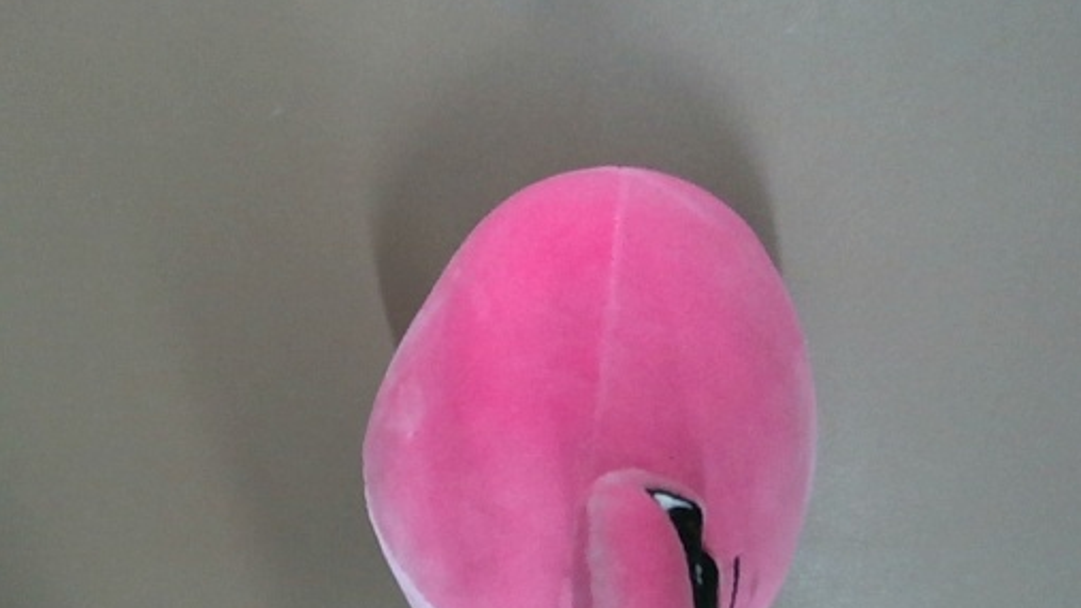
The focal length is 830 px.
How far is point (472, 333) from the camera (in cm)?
23.1
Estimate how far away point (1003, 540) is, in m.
0.328
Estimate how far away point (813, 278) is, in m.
0.301
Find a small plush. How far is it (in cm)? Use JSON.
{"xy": [589, 444], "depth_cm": 20.0}
